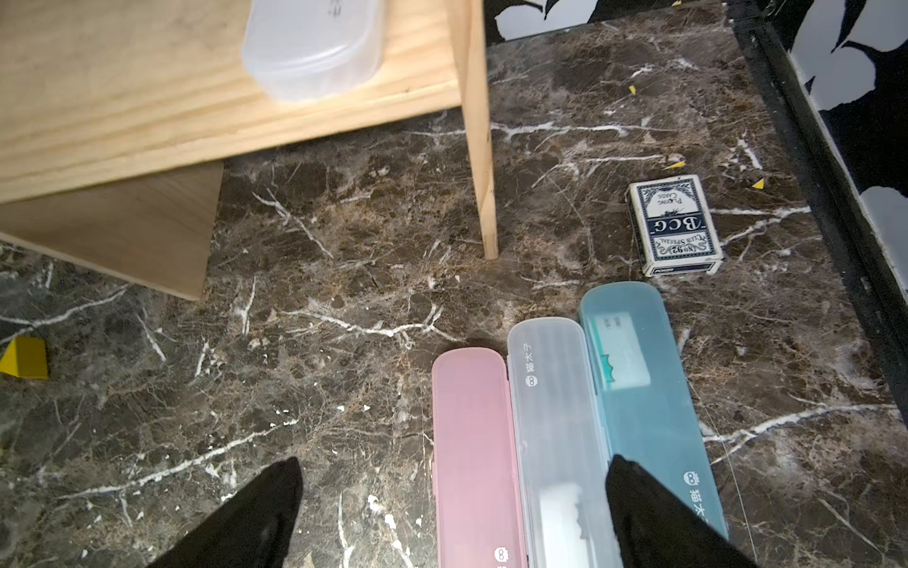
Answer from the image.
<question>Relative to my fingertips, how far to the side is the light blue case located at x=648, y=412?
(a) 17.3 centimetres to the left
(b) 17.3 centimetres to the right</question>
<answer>(b)</answer>
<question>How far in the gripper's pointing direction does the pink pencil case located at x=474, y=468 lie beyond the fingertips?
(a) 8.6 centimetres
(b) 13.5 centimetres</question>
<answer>(b)</answer>
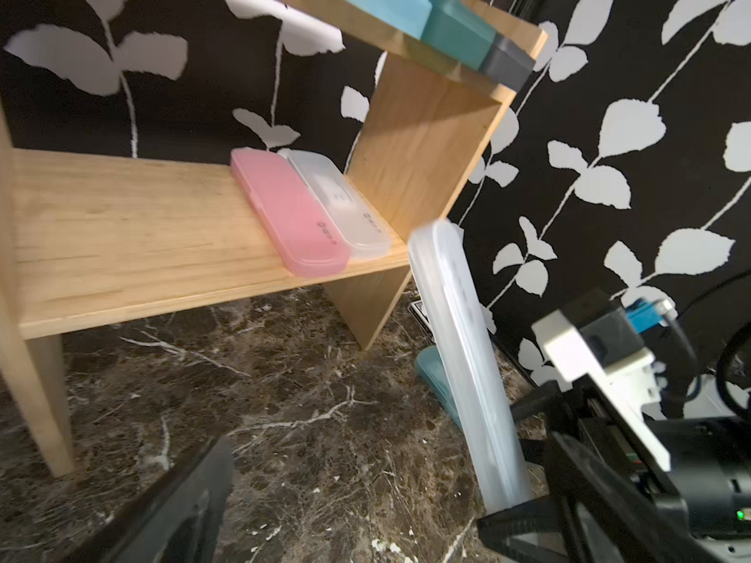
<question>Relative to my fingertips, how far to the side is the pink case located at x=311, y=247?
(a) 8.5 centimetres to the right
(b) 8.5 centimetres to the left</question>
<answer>(b)</answer>
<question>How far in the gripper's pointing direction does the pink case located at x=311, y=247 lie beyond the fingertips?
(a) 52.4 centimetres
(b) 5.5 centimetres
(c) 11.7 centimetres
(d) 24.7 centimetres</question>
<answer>(d)</answer>
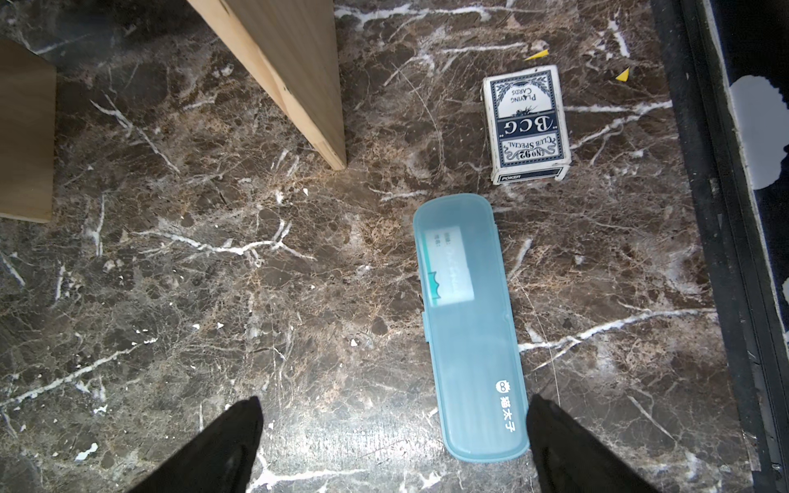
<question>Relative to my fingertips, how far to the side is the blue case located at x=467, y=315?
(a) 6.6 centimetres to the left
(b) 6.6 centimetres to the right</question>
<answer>(b)</answer>
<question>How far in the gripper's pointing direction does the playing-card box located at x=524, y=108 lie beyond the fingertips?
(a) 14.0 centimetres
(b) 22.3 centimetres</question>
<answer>(b)</answer>
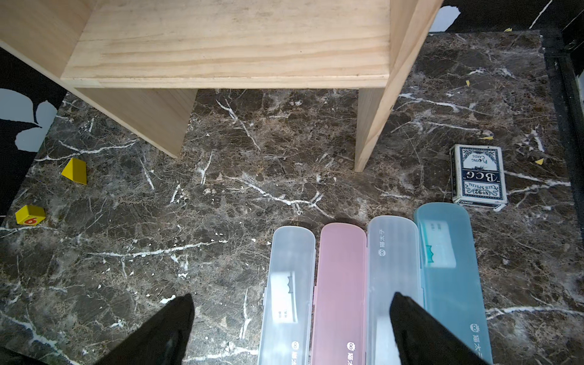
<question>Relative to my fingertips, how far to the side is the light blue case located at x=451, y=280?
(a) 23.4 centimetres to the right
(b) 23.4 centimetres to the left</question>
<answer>(a)</answer>
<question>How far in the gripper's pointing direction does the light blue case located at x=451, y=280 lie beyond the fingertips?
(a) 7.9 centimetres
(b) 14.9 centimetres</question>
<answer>(b)</answer>
